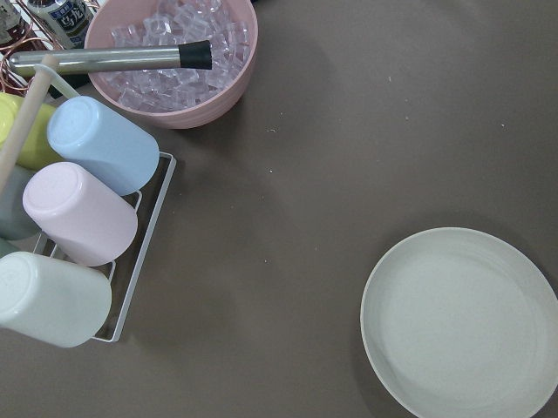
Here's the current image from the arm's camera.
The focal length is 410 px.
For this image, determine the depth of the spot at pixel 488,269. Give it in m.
Looking through the camera, the spot at pixel 488,269 is about 0.436 m away.
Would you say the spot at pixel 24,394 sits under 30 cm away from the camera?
no
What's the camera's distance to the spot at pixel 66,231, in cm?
The estimated depth of the spot at pixel 66,231 from the camera is 34.4 cm.
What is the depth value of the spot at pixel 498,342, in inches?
Relative to the camera, the spot at pixel 498,342 sits at a depth of 16.4 in.
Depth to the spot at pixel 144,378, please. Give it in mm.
The spot at pixel 144,378 appears at a camera distance of 436 mm.
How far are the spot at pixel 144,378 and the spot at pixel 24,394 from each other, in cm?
The spot at pixel 24,394 lies at a distance from the spot at pixel 144,378 of about 13.5 cm.
